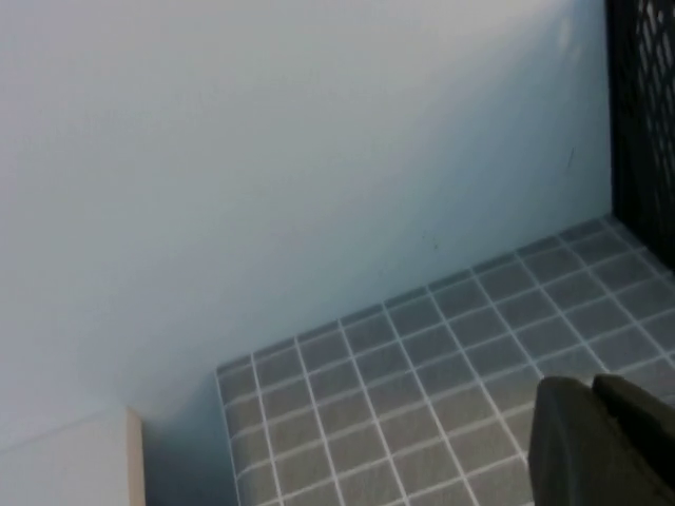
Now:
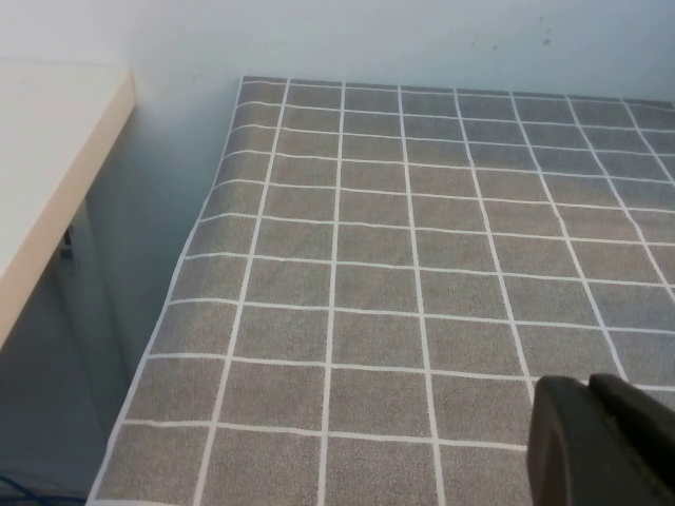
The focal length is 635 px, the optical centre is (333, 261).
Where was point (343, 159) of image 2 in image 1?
[327, 439]
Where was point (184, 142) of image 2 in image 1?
[190, 429]
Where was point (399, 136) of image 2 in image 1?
[359, 386]
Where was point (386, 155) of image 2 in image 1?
[357, 416]
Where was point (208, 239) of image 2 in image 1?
out of view
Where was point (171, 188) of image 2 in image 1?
[195, 460]
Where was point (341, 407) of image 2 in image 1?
out of view
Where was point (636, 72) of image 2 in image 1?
[517, 231]
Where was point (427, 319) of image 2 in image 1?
out of view
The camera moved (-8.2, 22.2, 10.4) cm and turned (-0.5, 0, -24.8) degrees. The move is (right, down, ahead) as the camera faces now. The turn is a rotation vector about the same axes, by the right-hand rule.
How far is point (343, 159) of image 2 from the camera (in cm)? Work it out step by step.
Same point in image 1: (327, 439)
Lens distortion: small
Corrected for the turn = (327, 439) rotated by (0.5, 0, 24.8) degrees = (254, 414)
Shift in y = 414 - 159 = 255 px
Pixels from centre = 414 - 261 = 153 px
Depth = (focal length * move down - pixels from centre * move ahead) / shift = (635 * 22.2 - 153 * 10.4) / 255 = (14097 - 1591.2) / 255 = 12505.8 / 255 = 49.0 cm
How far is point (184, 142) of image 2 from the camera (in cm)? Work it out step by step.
Same point in image 1: (190, 429)
Lens distortion: small
Corrected for the turn = (190, 429) rotated by (0.5, 0, 24.8) degrees = (134, 348)
Shift in y = 348 - 142 = 206 px
Pixels from centre = 348 - 261 = 87 px
Depth = (focal length * move down - pixels from centre * move ahead) / shift = (635 * 22.2 - 87 * 10.4) / 206 = (14097 - 904.8) / 206 = 13192.2 / 206 = 64.0 cm
